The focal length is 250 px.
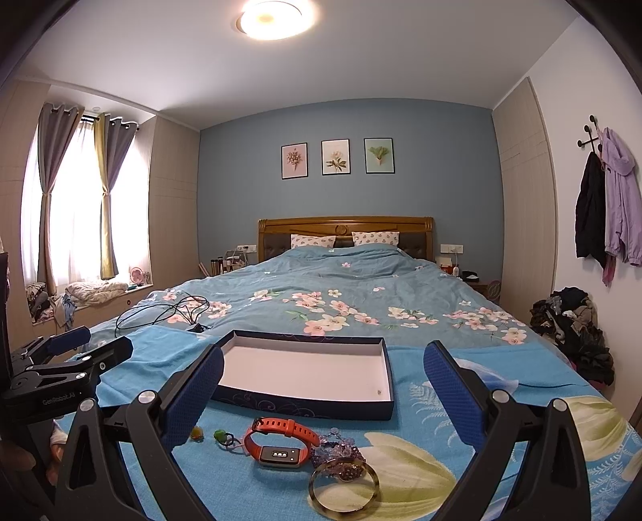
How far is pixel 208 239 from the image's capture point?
9.314 ft

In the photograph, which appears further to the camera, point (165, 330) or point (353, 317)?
point (353, 317)

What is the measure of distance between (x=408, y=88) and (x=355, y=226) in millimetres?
1601

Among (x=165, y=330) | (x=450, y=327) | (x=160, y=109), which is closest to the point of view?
(x=165, y=330)

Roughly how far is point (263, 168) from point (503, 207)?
8.852ft

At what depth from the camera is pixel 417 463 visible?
18.4 centimetres

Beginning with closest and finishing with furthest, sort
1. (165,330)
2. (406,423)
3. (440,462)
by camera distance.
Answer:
(440,462) → (406,423) → (165,330)

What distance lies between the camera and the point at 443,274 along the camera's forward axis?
1495mm

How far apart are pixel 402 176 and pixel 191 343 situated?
238.4cm

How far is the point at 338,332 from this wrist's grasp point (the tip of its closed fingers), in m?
0.557

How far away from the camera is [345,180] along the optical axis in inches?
93.39

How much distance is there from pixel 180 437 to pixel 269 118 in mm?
3079

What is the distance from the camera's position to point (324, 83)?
1.867 m

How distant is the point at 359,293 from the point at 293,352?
739 mm

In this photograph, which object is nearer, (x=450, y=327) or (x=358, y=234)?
(x=450, y=327)

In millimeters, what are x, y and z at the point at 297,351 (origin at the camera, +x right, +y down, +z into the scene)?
(-47, 139, 448)

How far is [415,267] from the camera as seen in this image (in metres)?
1.860

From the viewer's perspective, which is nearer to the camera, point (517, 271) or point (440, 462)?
point (440, 462)

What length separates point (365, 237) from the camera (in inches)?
87.56

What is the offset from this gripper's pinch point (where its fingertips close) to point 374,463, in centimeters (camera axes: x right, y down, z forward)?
(5.1, 15.2, 6.4)

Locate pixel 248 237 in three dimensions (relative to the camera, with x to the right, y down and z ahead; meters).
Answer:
(-0.846, -0.461, 2.712)

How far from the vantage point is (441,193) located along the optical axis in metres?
2.186

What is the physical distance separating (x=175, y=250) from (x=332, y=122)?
2.277m

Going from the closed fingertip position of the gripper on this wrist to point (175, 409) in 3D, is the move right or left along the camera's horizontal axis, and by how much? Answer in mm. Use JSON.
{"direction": "left", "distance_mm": 49}

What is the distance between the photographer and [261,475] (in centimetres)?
17.8

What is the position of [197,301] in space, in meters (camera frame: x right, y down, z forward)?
(-0.613, 0.117, 1.094)

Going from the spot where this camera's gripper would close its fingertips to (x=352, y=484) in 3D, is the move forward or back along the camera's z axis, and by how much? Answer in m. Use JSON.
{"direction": "forward", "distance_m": 0.040}
